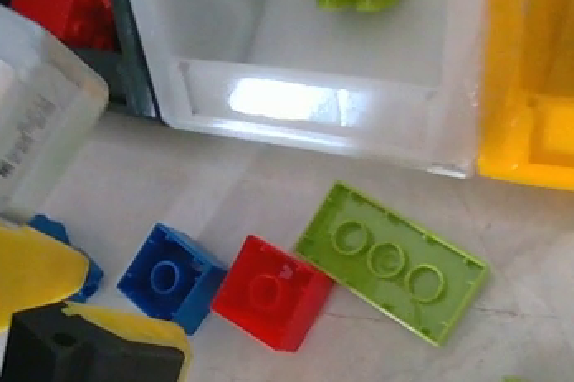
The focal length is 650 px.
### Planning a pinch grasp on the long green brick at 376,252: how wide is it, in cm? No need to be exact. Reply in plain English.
In reality, the long green brick at 376,252 is 3 cm wide.

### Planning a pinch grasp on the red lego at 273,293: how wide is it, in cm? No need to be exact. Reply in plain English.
In reality, the red lego at 273,293 is 4 cm wide.

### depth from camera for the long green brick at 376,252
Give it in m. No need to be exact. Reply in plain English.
The range from the camera to the long green brick at 376,252 is 0.23 m.

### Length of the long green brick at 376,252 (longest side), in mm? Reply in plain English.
Along its longest axis, the long green brick at 376,252 measures 64 mm.

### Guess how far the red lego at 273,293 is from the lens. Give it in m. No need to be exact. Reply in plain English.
In this image, the depth of the red lego at 273,293 is roughly 0.23 m.

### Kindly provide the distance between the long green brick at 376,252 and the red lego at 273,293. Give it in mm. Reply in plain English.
The distance from the long green brick at 376,252 to the red lego at 273,293 is 39 mm.

